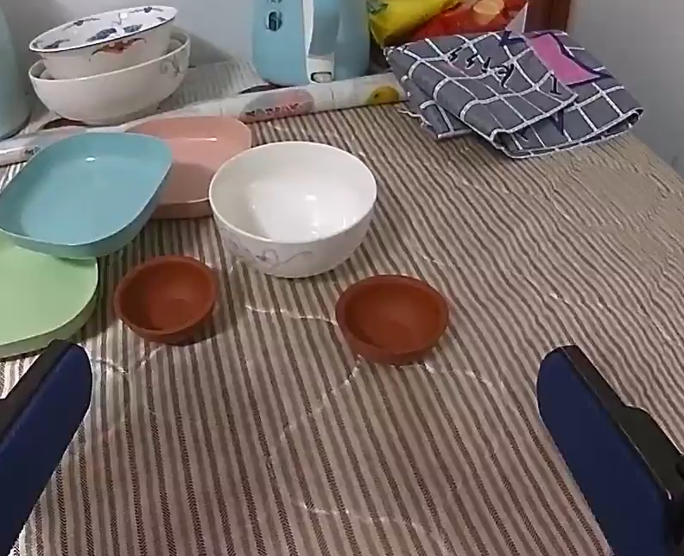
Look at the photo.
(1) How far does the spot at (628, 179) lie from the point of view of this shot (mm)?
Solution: 500 millimeters
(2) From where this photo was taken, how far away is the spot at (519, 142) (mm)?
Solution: 513 millimeters
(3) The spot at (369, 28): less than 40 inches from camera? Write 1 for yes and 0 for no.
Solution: 1
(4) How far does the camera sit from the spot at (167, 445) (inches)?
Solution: 11.6 inches
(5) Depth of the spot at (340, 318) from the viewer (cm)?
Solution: 33.8 centimeters
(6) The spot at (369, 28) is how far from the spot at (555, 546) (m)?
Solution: 0.583 meters
